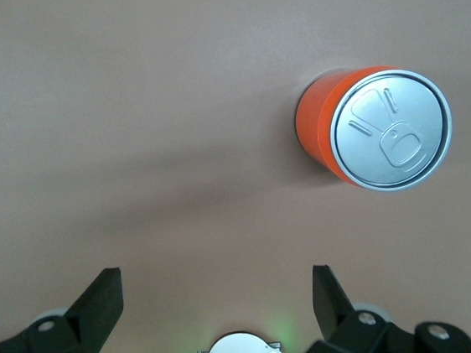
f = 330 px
(1) How far to the side of the end effector does the can lie?
A. right by 7.6 inches
B. left by 7.6 inches
Solution: A. right by 7.6 inches
(2) Robot, how far forward along the approach axis is the can from your fingertips?
A. 10.6 inches
B. 5.2 inches
C. 21.9 inches
D. 45.2 inches
Solution: A. 10.6 inches
